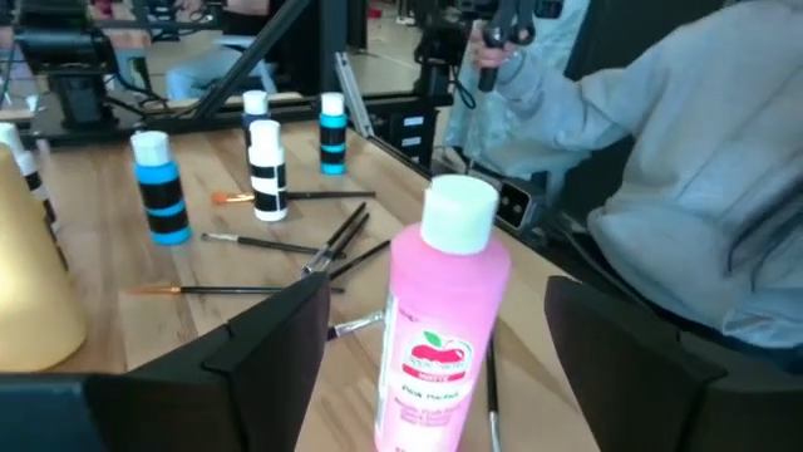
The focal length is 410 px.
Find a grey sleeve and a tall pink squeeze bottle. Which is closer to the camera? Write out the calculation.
Grey sleeve: at (703, 163), depth: about 44.2 cm
Tall pink squeeze bottle: at (447, 328), depth: about 15.9 cm
Depths: 15.9 < 44.2
Closer to the camera: tall pink squeeze bottle
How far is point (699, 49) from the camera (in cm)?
45.8
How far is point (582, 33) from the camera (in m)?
1.998
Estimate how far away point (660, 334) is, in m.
0.071
